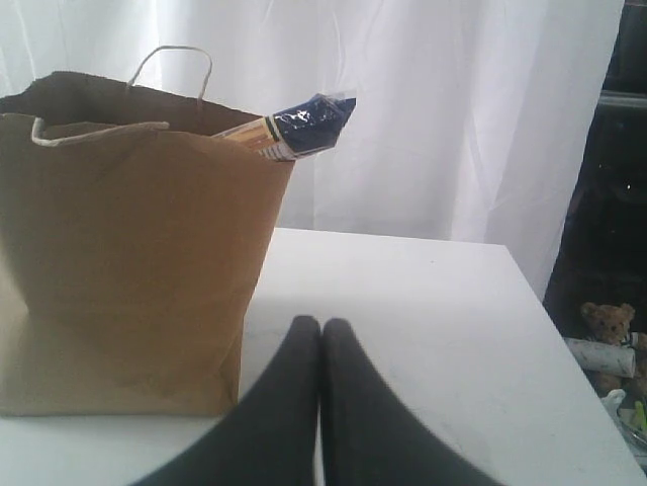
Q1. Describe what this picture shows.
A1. A large brown paper bag with a dark blue and orange packet poking out of the top stands on a white table, with a dark gripper in the foreground and a white curtain behind.

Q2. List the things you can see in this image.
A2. There is a brown paper bag with cord handles, a blue and orange packet, a white table, a white curtain, a teddy bear and a dark gripper.

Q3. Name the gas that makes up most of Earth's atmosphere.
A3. Nitrogen

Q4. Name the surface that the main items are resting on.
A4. A white tabletop

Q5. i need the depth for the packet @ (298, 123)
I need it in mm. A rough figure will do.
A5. 414

